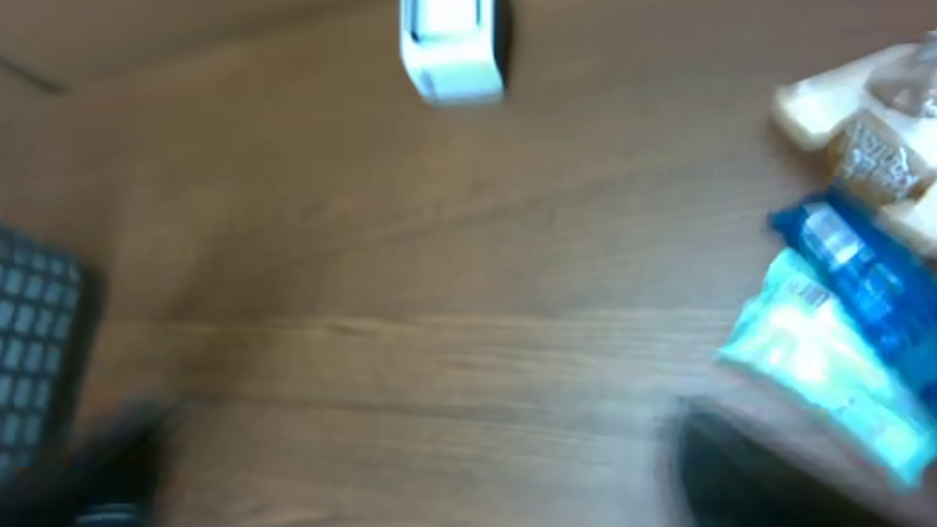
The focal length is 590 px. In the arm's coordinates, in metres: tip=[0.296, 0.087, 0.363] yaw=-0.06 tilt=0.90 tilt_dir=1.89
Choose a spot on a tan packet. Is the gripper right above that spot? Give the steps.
Tan packet: pixel (876, 162)
Where the gripper would land: (645, 442)
Error right in the image ≈ 0.166 m
Error up in the image ≈ 0.167 m
Image right, in the arm's axes = (cos(yaw), sin(yaw)) = (cos(-0.06), sin(-0.06)) = (0.998, -0.060)
Image up, in the arm's axes = (-sin(yaw), cos(yaw)) = (0.060, 0.998)
Move = error right × image right + error up × image up = 0.166 × (0.998, -0.060) + 0.167 × (0.060, 0.998) = (0.176, 0.157) m
New position = tip + move = (0.296, 0.087) + (0.176, 0.157) = (0.472, 0.244) m
Length of the move = √(0.176² + 0.157²) = 0.236 m
Lined up (within 0.02 m)? 0.236 ≥ 0.02, so no
